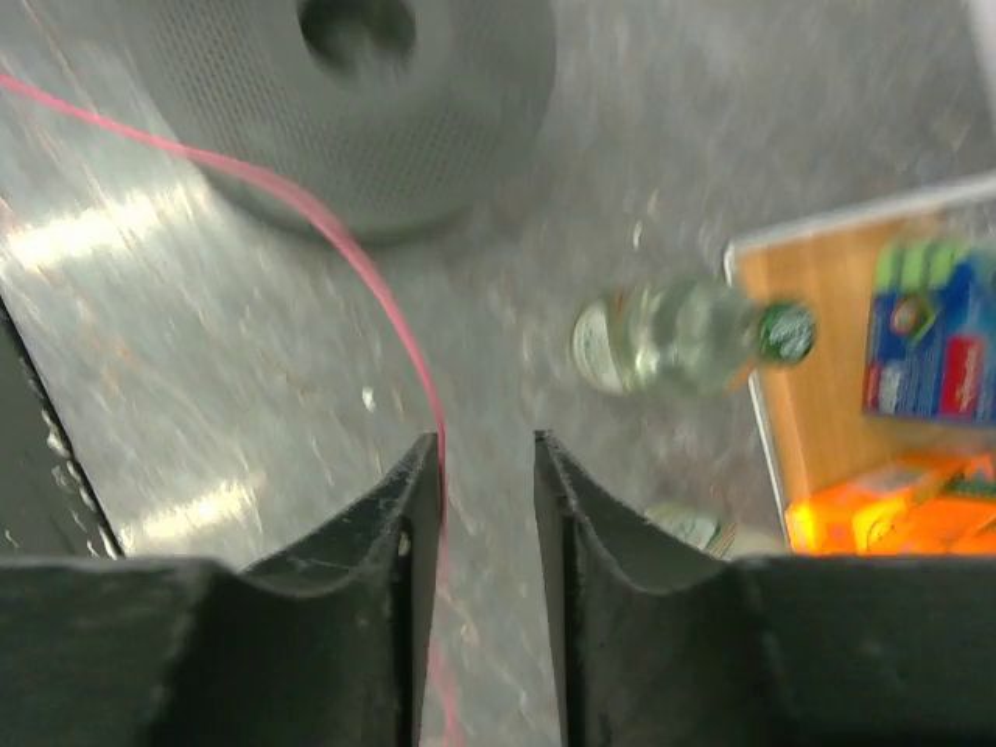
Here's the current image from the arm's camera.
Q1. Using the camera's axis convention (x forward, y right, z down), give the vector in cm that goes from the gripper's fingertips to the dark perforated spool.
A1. (14.3, -4.4, -12.7)

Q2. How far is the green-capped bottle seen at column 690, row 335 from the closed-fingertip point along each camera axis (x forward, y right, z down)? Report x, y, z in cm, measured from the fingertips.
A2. (11.8, 8.8, -3.5)

